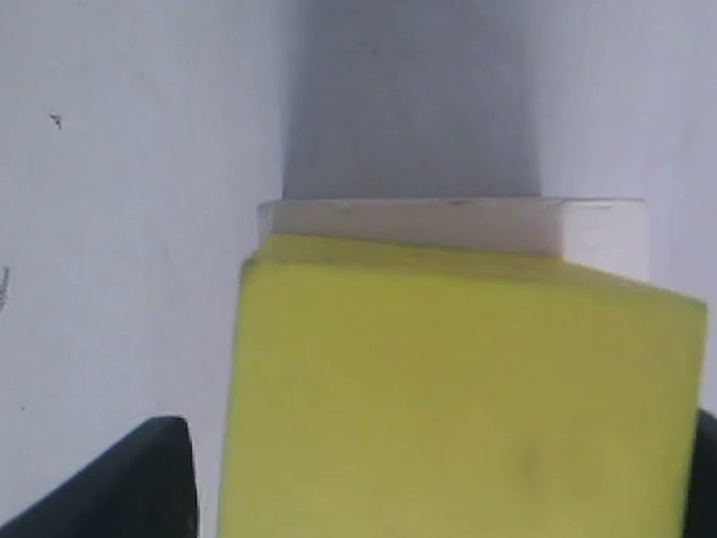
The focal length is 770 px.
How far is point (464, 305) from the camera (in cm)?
9.7
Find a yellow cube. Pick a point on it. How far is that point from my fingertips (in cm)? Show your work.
Where the fingertips would meet: pixel (426, 470), depth ≈ 12.0 cm
Yellow cube: pixel (459, 433), depth ≈ 9.8 cm
Forward = object depth - fingertip depth = 9.8 - 12.0 = -2.2 cm
Right of the fingertips ≈ 0.4 cm
Down from the fingertips ≈ -1.1 cm
Distance = √(forward² + right² + down²) = √((-2.2)² + 0.4² + (-1.1)²) = 2.5 cm
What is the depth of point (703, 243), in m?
0.25
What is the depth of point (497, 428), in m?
0.10
